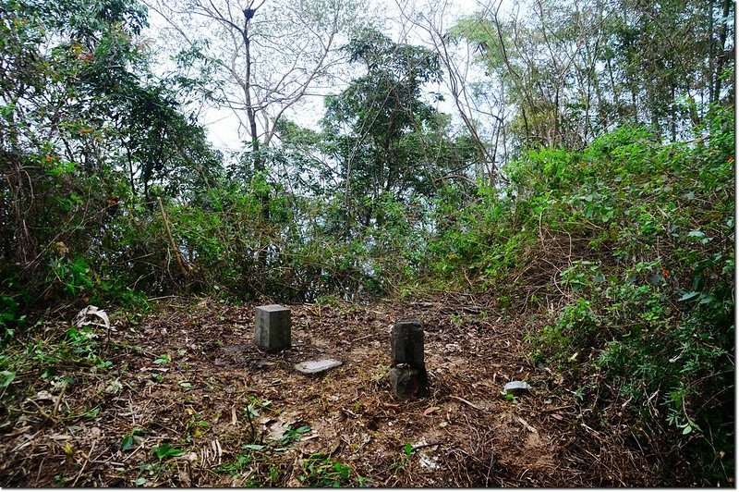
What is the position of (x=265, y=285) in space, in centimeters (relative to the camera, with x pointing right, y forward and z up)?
(-123, 463, -47)

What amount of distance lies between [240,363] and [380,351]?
1023 mm

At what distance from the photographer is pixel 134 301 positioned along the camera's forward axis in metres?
3.44

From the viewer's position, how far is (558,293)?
131 inches

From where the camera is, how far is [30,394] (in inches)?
73.9

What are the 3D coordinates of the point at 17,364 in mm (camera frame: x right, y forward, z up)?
(-1855, 2051, -625)

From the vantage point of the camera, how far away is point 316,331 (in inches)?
137

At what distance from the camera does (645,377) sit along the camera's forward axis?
6.60 feet

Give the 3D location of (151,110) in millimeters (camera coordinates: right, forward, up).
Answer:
(-2972, 5324, 1849)

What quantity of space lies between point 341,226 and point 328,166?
1.95 m

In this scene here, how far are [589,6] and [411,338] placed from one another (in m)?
6.61

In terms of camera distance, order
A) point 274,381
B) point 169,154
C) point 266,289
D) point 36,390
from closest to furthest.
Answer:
point 36,390 → point 274,381 → point 266,289 → point 169,154

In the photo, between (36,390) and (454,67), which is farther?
(454,67)

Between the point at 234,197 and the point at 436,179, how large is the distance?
4.15m

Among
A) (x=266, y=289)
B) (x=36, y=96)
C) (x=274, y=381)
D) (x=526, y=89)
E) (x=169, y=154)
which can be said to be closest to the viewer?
(x=274, y=381)

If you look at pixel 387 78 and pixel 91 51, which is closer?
pixel 91 51

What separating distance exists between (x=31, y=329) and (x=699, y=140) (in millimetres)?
4596

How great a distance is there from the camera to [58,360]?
218 cm

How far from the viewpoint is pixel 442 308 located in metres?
4.05

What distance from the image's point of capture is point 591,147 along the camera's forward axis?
13.0ft

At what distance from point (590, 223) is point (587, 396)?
168 centimetres

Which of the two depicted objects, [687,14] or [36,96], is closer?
[36,96]

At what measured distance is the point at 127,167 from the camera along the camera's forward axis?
5004mm
